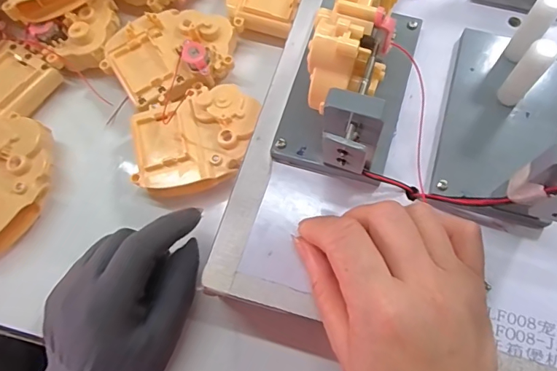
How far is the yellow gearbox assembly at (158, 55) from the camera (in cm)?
34.7
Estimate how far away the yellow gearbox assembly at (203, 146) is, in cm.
32.0
